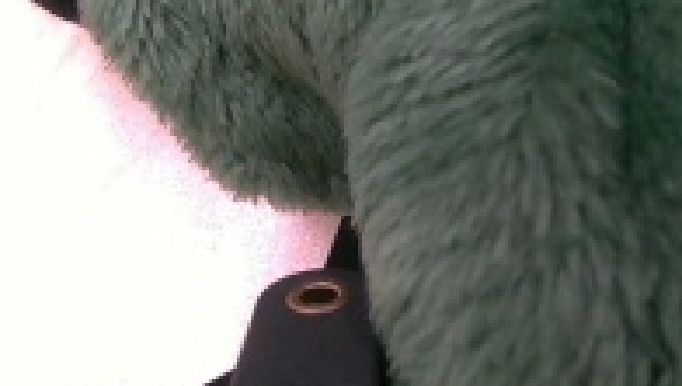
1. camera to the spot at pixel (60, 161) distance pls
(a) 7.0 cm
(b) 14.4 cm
(b)
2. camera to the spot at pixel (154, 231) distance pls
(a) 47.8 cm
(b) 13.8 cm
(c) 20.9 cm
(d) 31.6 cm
(b)
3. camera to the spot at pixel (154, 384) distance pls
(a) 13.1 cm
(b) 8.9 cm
(a)
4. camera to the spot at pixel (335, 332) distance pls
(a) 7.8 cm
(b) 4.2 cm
(a)
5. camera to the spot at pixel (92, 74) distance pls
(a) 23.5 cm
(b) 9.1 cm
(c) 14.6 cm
(c)
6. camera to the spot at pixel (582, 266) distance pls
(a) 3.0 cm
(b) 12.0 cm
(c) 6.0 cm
(c)
